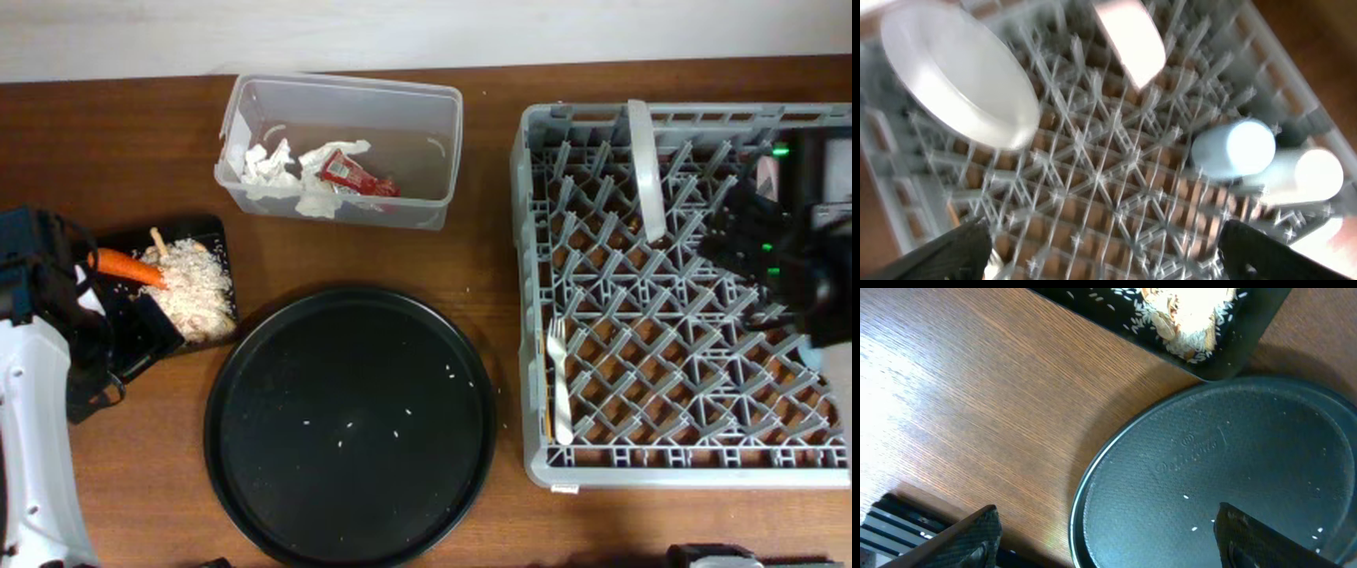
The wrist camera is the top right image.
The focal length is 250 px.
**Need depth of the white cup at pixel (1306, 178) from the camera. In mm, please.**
282 millimetres.

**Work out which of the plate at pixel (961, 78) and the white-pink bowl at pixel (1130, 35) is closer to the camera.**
The plate.

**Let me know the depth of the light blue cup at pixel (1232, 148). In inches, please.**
11.1 inches.

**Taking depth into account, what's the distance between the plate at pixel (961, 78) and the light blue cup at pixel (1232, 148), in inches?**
11.3 inches.

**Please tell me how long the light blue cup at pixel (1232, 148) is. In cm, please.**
10.4 centimetres.

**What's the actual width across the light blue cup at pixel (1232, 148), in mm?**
62 millimetres.

